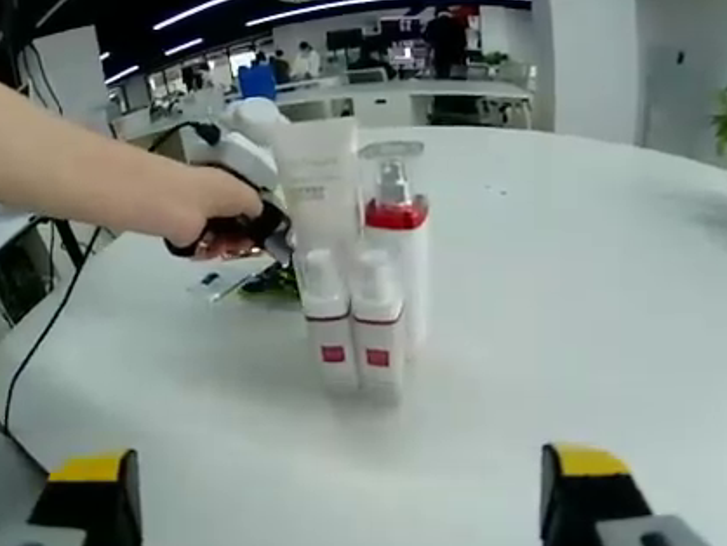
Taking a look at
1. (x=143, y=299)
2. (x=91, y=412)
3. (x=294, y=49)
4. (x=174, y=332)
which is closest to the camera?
(x=91, y=412)

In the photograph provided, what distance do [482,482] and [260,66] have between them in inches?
124.71

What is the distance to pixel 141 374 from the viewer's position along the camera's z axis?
29.4cm

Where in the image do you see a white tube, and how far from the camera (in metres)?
(317, 171), 0.226 metres

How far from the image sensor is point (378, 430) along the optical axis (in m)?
0.235

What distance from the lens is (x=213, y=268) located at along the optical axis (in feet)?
1.481

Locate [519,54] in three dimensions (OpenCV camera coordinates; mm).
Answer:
(2396, -3311, 4444)

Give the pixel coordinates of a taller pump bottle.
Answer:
[393,251]

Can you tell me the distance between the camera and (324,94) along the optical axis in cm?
256.4

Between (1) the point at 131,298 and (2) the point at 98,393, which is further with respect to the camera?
(1) the point at 131,298

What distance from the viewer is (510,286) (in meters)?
0.355

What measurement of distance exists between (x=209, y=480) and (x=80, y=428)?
0.508 feet

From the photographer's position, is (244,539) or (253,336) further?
(253,336)

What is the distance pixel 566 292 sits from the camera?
33.5 cm

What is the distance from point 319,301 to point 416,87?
267.0 centimetres

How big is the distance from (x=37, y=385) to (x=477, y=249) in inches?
21.72

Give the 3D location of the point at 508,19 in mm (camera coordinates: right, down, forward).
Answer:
(2257, -3842, 4229)

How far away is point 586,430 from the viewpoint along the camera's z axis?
20.6cm

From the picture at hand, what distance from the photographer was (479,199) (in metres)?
0.551
